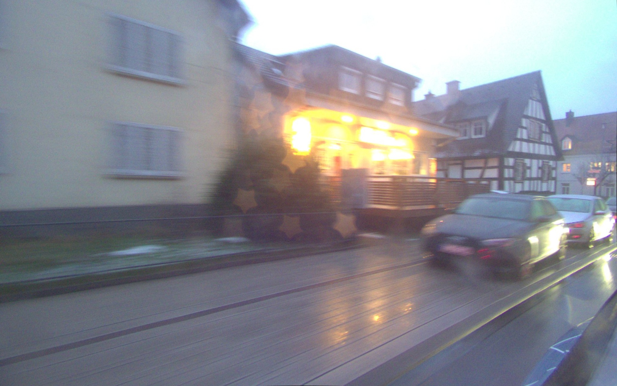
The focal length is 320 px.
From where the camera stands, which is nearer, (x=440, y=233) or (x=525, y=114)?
(x=440, y=233)

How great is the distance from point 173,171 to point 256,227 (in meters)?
3.03

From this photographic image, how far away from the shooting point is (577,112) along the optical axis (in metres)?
45.0

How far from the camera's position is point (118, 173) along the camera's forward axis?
7.70 meters

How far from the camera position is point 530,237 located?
5.49 metres

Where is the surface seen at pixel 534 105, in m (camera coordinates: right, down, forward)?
(14.54, -5.09, 20.11)

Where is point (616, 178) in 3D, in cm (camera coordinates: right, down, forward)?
(3756, -125, 3842)

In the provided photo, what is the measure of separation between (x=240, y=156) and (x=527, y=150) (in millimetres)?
19273

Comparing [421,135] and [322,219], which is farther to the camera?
[421,135]

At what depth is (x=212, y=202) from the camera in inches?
301

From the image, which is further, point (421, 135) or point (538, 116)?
point (538, 116)

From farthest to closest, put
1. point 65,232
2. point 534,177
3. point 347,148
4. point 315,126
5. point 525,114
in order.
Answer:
point 534,177 → point 525,114 → point 347,148 → point 315,126 → point 65,232

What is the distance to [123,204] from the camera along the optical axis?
779 cm

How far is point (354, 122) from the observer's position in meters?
12.3

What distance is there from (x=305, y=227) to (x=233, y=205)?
1.74 meters

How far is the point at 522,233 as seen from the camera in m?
5.39

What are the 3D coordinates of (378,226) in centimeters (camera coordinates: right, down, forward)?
(257, 124, 1111)

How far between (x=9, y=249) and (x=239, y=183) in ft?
13.9

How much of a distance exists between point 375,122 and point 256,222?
7827 mm

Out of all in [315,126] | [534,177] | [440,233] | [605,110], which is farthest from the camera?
[605,110]

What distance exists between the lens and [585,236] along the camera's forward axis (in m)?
8.68

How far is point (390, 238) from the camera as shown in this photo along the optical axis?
911 centimetres

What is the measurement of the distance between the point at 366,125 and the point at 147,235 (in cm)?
896
